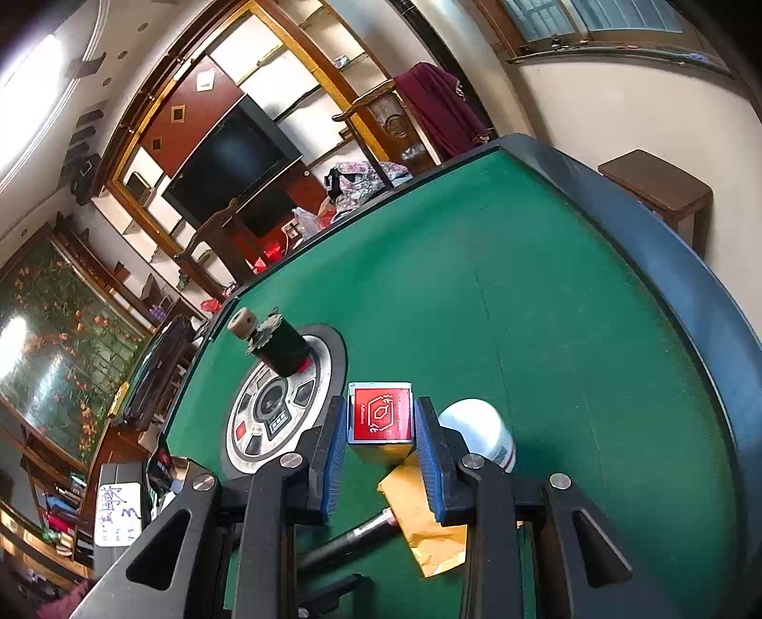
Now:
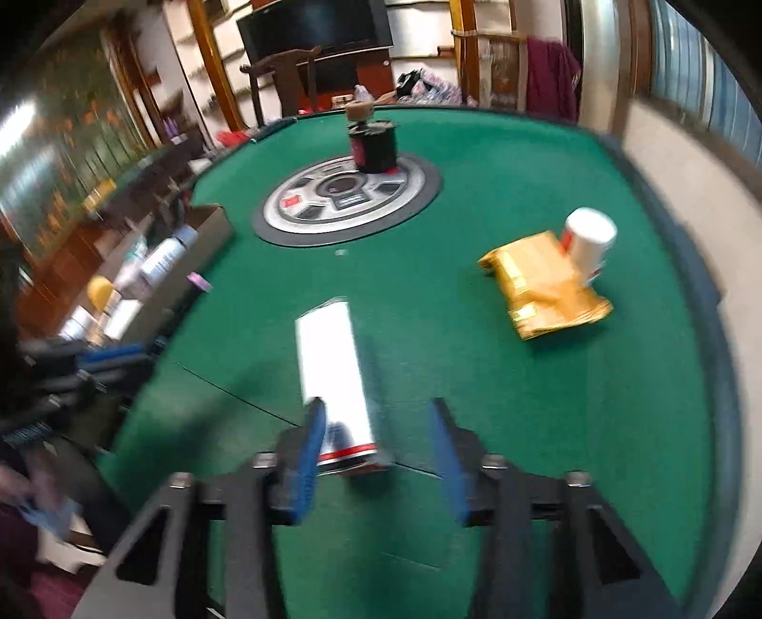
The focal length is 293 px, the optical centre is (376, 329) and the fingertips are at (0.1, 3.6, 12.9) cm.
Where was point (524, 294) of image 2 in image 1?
[414, 535]
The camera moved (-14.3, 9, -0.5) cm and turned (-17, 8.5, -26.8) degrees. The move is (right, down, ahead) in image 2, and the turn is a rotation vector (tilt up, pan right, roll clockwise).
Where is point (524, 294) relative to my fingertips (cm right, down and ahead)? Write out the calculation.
Same point in image 1: (414, 535)
Lens distortion: too large to triangulate
Depth ≈ 16.5 cm
Right of the camera ≈ 9.2 cm
Down from the camera ≈ -2.2 cm
From the fingertips = (right, down, depth) − fingertips = (9.2, -2.2, 16.5) − (0.1, 3.6, 12.9) = (9.1, -5.8, 3.6) cm
Between the fingers? no
